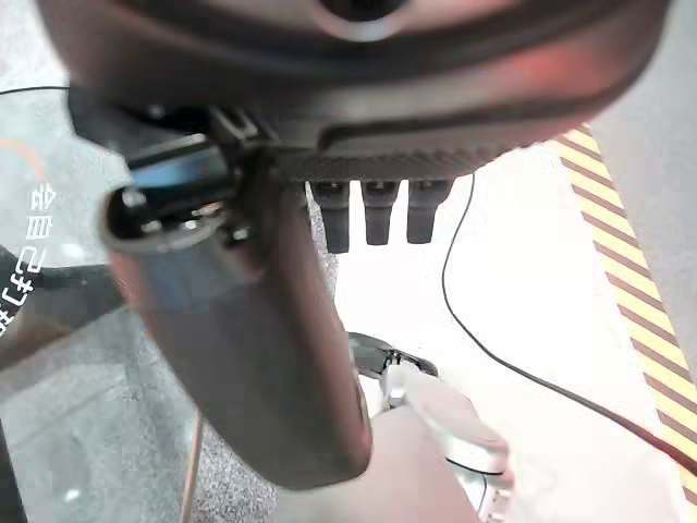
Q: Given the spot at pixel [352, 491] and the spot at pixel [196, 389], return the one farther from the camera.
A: the spot at pixel [352, 491]
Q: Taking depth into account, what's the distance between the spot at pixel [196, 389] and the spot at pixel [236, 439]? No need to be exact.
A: 19mm
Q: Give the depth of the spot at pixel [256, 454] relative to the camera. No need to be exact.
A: 79mm
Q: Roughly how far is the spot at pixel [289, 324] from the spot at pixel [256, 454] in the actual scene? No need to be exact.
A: 40mm
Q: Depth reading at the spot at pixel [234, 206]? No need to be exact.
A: 52mm
